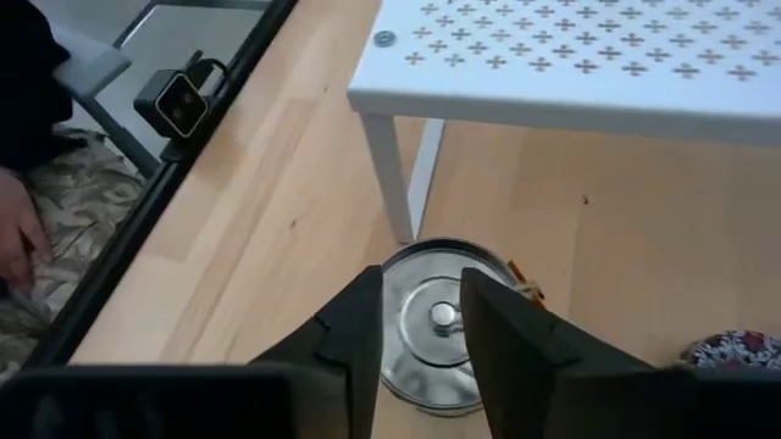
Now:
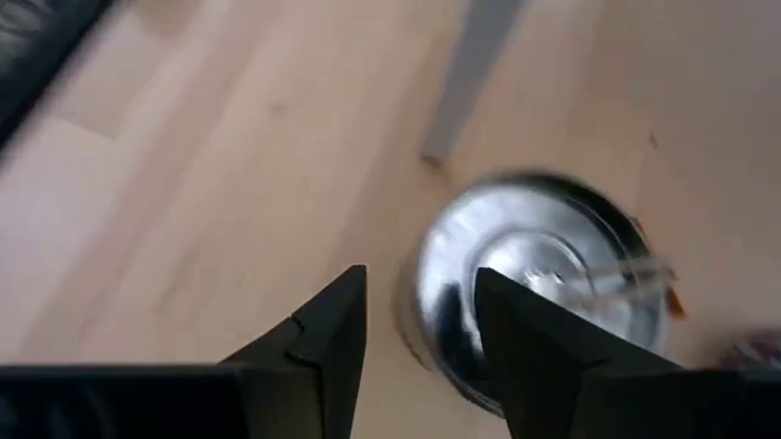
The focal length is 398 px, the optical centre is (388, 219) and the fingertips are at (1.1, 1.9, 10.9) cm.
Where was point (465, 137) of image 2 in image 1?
[430, 222]
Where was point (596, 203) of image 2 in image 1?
[479, 253]
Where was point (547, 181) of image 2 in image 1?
[448, 242]
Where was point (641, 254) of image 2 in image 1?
[520, 281]
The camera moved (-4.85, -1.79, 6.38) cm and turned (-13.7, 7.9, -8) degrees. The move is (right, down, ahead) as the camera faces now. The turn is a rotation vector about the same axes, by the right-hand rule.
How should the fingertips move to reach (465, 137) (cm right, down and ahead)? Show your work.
In image 1: (430, 222)
Lens distortion: small
Without the rotation = (430, 222) rotated by (13.7, -7.9, 8) degrees = (381, 128)
Parallax in x = 381 − 465 = -84 px
Pixels from centre = 381 − 388 = -7 px
Depth = (focal length × move right − pixels from centre × move ahead) / parallax = (398 × (-4.85) − (-7) × 6.38) / (-84) = (-1930.3 − (-44.66)) / (-84) = -1885.64 / (-84) = 22.4 cm
Right of the camera = (x − centre x) × depth / focal length = (465 − 388) × 22.4 / 398 = 4.3 cm
Down from the camera = (y − centre y) × depth / focal length = (137 − 219) × 22.4 / 398 = -4.6 cm
From the fingertips = (right, down, depth) − fingertips = (4.3, -4.6, 22.4) − (1.1, 1.9, 10.9) = (3.2, -6.5, 11.5) cm
Between the fingers? no
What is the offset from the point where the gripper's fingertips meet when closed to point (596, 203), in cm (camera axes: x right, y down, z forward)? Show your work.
In image 1: (479, 253)
Lens distortion: small
Without the rotation = (479, 253) rotated by (13.7, -7.9, 8) degrees = (424, 166)
Parallax in x = 424 − 596 = -172 px
Pixels from centre = 424 − 388 = 36 px
Depth = (focal length × move right − pixels from centre × move ahead) / parallax = (398 × (-4.85) − 36 × 6.38) / (-172) = (-1930.3 − 229.68) / (-172) = -2159.98 / (-172) = 12.6 cm
Right of the camera = (x − centre x) × depth / focal length = (596 − 388) × 12.6 / 398 = 6.6 cm
Down from the camera = (y − centre y) × depth / focal length = (203 − 219) × 12.6 / 398 = -0.5 cm
From the fingertips = (right, down, depth) − fingertips = (6.6, -0.5, 12.6) − (1.1, 1.9, 10.9) = (5.5, -2.4, 1.7) cm
Between the fingers? no
